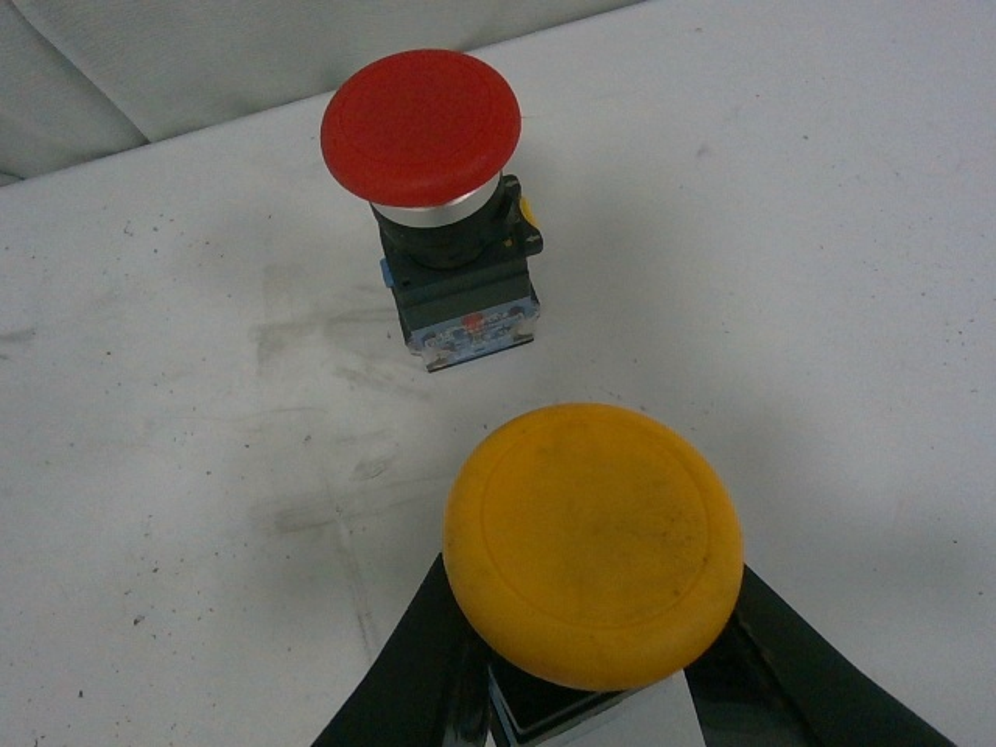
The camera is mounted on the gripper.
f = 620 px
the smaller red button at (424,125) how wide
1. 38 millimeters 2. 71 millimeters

1

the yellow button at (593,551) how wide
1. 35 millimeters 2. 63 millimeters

1

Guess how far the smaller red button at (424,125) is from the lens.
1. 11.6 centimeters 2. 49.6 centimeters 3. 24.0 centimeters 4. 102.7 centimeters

1

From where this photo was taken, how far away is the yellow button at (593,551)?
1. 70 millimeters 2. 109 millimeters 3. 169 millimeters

1

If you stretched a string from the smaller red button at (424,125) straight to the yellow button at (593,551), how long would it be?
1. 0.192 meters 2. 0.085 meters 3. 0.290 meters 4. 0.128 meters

2

